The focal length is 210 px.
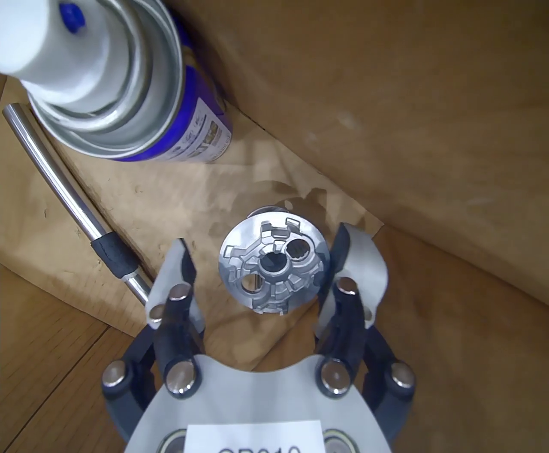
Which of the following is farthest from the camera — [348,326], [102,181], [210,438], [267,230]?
[102,181]

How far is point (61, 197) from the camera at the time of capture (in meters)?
0.134

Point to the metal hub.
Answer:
[271,270]

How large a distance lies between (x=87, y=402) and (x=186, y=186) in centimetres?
17.5

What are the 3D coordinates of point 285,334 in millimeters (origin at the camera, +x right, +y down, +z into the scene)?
(13, 103, 193)

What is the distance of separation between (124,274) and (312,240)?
0.465 ft

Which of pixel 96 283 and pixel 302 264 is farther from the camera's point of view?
pixel 96 283

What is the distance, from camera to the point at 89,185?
14.6cm

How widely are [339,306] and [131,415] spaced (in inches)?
2.96

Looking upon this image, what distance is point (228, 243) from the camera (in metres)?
0.103

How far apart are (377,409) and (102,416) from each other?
191 mm

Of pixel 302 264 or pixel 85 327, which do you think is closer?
pixel 302 264

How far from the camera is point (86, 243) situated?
161mm

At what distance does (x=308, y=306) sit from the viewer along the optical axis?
186 millimetres

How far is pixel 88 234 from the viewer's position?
0.143 metres

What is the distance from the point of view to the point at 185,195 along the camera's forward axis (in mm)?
150

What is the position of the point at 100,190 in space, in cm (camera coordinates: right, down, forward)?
(-12.5, -2.4, 14.8)

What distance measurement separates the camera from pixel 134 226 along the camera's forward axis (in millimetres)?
157
